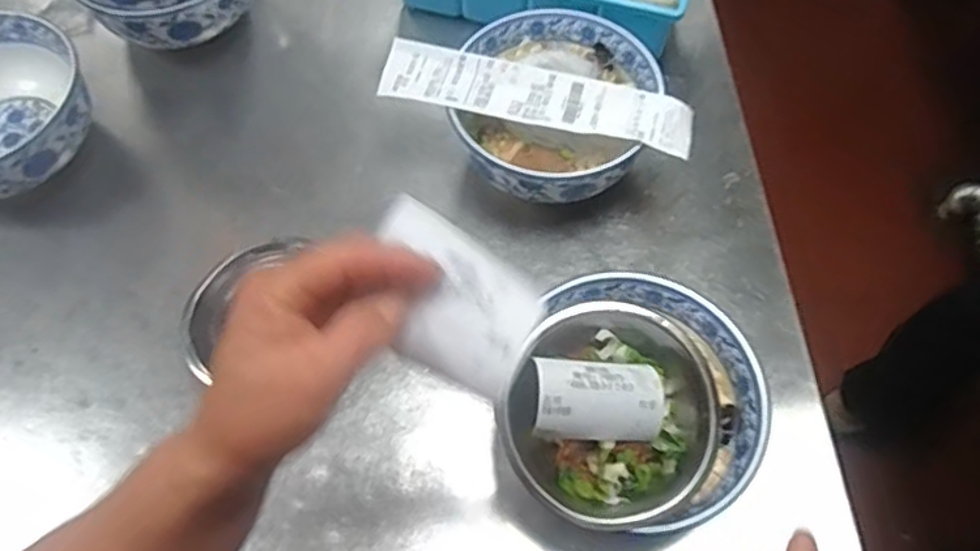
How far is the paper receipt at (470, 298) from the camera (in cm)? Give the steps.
Edge pixels: (377, 229), (536, 324)
True size ≈ 7.8 cm
Apparent size = √((536 − 377)² + (324 − 229)²) = 185 px
Focal length ≈ 750 px
Depth = focal length × true size ÷ apparent size = 750 × 7.8 ÷ 185 = 31.6 cm
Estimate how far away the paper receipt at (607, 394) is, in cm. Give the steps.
Edge pixels: (537, 398), (665, 402)
True size ≈ 7.7 cm
Apparent size = √((665 − 537)² + (402 − 398)²) = 128 px
Depth = focal length × true size ÷ apparent size = 750 × 7.7 ÷ 128 = 45.1 cm
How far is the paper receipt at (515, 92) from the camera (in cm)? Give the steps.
Edge pixels: (385, 66), (692, 130)
True size ≈ 24.9 cm
Apparent size = √((692 − 385)² + (130 − 66)²) = 314 px
Depth = focal length × true size ÷ apparent size = 750 × 24.9 ÷ 314 = 59.5 cm
